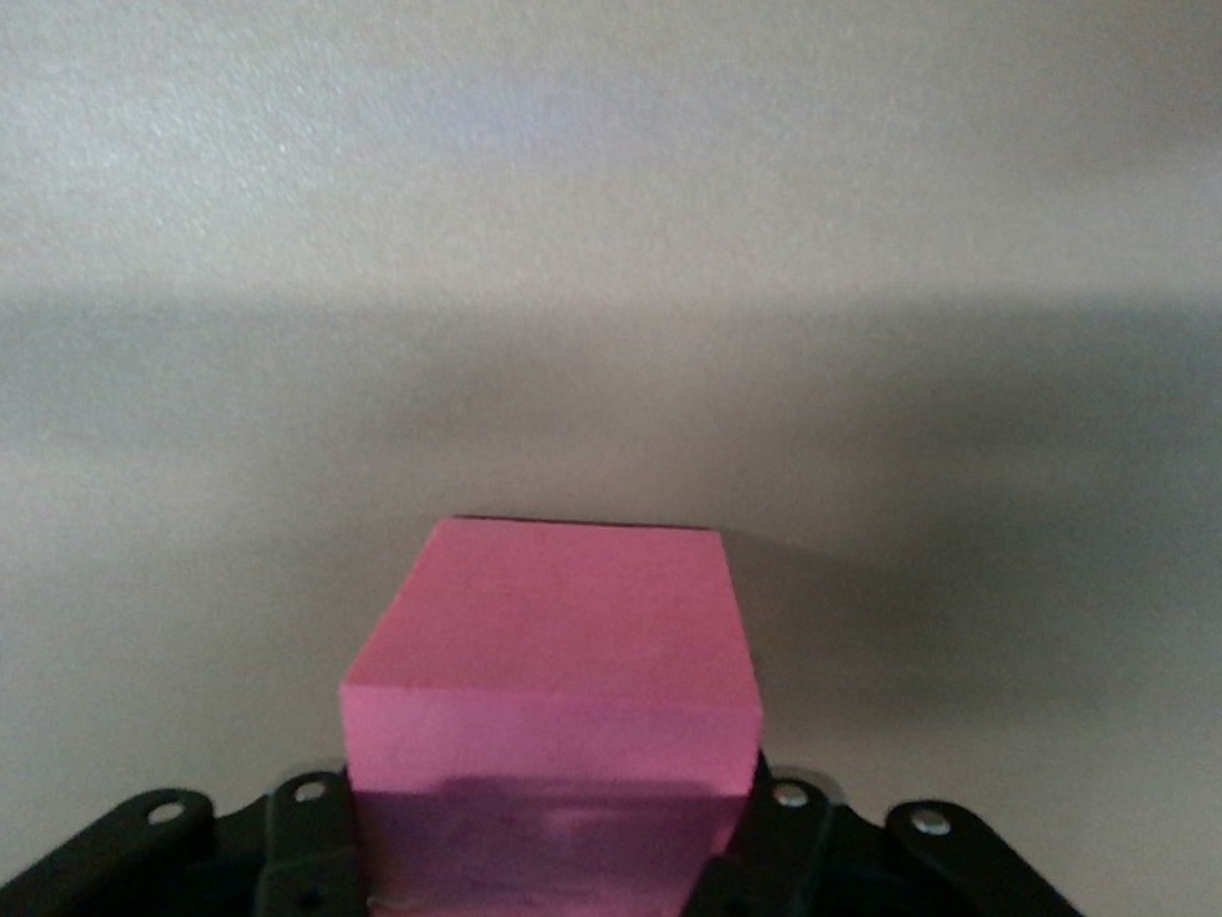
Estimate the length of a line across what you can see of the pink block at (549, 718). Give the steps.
Actual span ~ 5.9 cm
Opposite edges: (344, 718), (760, 718)
Span in the image = 760 - 344 = 416 px
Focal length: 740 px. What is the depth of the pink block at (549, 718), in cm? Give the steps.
Distance = focal length * actual span / span in the image = 740 * 5.9 / 416 = 10.5 cm
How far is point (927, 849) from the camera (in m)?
0.100
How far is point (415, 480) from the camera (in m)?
0.157
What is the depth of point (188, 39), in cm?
13.4
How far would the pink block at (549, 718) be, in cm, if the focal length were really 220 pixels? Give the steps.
Distance = focal length * actual span / span in the image = 220 * 5.9 / 416 = 3.1 cm
